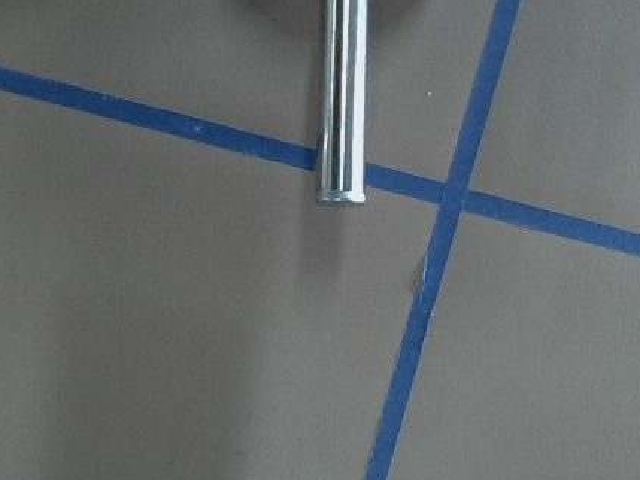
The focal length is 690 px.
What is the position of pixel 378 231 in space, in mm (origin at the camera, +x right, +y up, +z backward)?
(26, 4, -308)

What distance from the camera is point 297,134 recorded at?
30.7 cm

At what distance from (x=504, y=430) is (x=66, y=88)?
24.9 cm

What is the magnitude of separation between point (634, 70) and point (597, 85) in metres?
0.017

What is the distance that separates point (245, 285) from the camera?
31.0 cm

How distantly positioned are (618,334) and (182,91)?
0.731ft

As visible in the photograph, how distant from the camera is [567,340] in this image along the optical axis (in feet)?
1.010

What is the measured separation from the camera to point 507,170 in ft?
1.003

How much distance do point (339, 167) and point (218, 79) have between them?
87 millimetres

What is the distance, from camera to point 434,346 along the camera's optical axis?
1.015ft

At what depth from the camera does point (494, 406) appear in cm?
31.0

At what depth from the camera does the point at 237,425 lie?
312 mm

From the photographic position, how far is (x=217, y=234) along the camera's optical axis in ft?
1.015

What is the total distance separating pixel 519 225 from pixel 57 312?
0.211m

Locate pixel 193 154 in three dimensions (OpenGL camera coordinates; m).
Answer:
(-0.056, 0.038, -0.308)

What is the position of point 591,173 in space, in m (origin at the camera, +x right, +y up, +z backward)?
(0.120, 0.029, -0.305)

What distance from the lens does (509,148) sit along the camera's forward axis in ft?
1.002

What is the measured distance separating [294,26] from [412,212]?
0.097 meters
